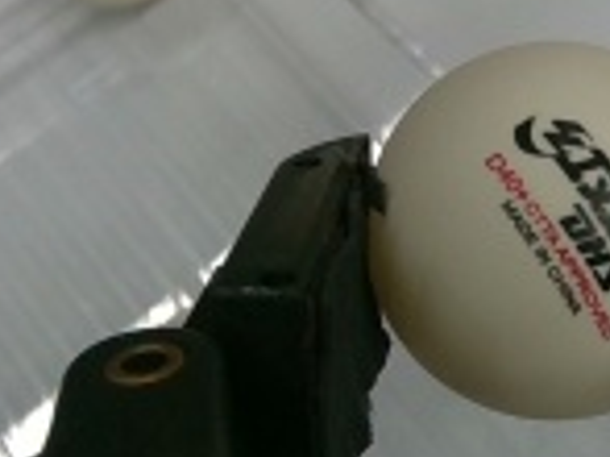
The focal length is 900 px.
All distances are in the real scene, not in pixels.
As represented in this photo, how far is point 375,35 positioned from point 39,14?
104 mm

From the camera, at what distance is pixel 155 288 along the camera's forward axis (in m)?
0.261

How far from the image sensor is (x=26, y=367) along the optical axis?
0.855 feet

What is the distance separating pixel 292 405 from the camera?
7.3 cm

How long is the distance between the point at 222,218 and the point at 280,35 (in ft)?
0.195

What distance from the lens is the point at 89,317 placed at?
26.2 cm

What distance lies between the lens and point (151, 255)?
264 millimetres

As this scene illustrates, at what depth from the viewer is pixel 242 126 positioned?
0.271 m

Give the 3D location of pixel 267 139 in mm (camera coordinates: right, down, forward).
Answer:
(-10, -26, 269)

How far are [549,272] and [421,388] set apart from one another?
17.6 centimetres

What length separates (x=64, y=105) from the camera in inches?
11.10

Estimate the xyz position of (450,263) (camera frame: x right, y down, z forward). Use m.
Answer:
(0.012, 0.003, 0.075)

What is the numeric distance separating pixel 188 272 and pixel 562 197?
0.649ft

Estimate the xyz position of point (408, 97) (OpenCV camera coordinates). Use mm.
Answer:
(31, -39, 265)

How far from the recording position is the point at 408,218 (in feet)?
0.259

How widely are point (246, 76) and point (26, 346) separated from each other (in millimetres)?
97

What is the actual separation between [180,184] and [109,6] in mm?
56

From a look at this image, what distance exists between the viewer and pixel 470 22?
269 mm
